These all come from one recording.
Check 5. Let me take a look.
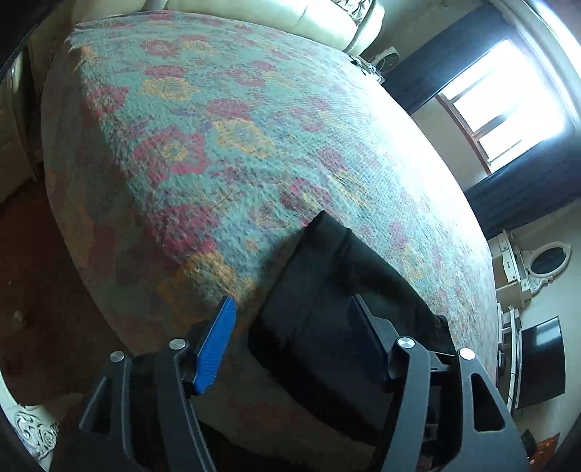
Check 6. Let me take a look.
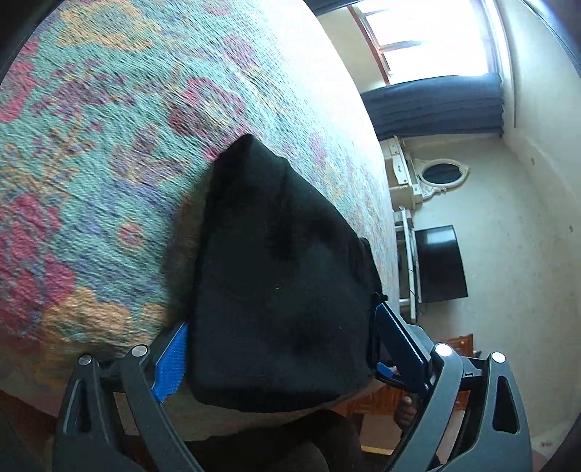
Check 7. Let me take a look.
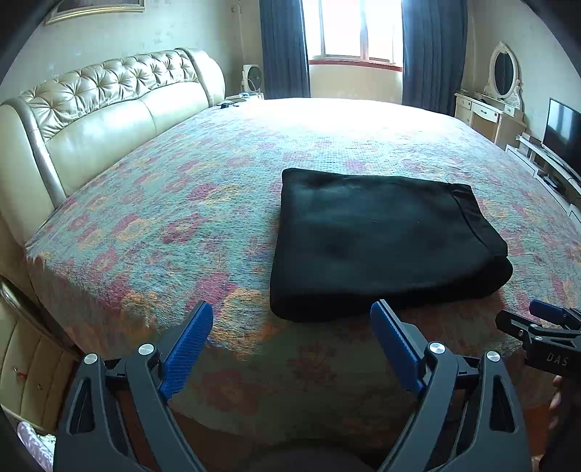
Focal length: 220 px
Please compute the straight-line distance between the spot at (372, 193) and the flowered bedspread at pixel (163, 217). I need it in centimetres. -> 33.8 centimeters
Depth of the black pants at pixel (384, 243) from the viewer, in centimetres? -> 20.8 centimeters
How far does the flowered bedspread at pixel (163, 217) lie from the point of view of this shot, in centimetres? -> 34.2 centimeters
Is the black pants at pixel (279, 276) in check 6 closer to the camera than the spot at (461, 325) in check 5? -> yep
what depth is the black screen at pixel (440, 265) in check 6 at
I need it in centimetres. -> 178.6 centimeters
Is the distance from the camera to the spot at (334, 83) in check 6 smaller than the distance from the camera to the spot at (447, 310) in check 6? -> yep
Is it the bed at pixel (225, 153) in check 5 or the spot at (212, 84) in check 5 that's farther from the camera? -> the spot at (212, 84) in check 5
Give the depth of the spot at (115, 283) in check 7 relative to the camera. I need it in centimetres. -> 23.5 centimeters
